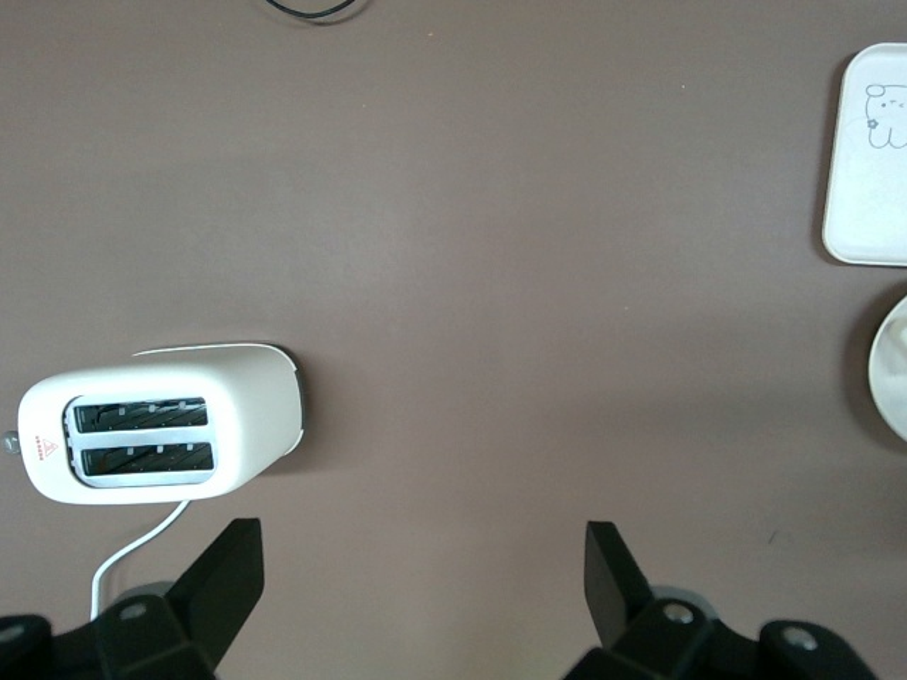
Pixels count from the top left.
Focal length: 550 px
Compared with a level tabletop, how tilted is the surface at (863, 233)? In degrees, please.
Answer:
1°
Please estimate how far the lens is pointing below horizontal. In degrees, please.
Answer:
83°
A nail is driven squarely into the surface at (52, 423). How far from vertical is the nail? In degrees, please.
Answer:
8°
